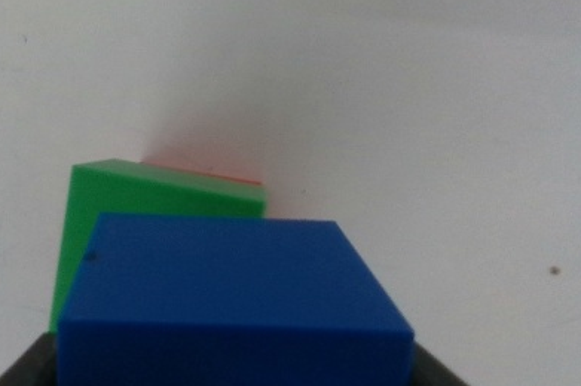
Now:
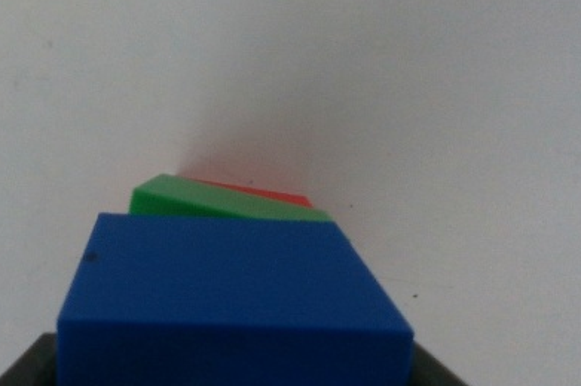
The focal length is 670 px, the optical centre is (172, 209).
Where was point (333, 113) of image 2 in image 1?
[287, 104]
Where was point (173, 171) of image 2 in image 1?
[137, 158]
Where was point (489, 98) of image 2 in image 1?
[432, 91]
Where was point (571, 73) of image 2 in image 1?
[508, 67]
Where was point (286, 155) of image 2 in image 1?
[243, 143]
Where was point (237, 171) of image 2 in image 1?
[197, 158]
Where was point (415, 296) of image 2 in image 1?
hidden
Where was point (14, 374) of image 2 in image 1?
on the gripper
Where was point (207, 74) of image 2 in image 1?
[170, 68]
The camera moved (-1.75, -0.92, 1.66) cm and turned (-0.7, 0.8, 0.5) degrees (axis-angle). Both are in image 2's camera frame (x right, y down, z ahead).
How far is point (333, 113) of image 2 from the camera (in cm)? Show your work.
Match in image 1: (287, 104)
Lens distortion: small
Corrected for the turn = (287, 104) rotated by (0.7, -0.8, -0.5) degrees = (277, 95)
Shift in x = 277 - 333 = -56 px
Pixels from centre = 277 - 172 = 105 px
Depth = (focal length * move right - pixels from centre * move ahead) / shift = (670 * (-1.75) - 105 * 1.66) / (-56) = (-1172.5 - 174.3) / (-56) = -1346.8 / (-56) = 24.1 cm
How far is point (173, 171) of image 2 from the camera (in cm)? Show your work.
Match in image 1: (137, 158)
Lens distortion: small
Corrected for the turn = (137, 158) rotated by (0.7, -0.8, -0.5) degrees = (127, 150)
Shift in x = 127 - 173 = -46 px
Pixels from centre = 127 - 172 = -45 px
Depth = (focal length * move right - pixels from centre * move ahead) / shift = (670 * (-1.75) - (-45) * 1.66) / (-46) = (-1172.5 - (-74.7)) / (-46) = -1097.8 / (-46) = 23.9 cm
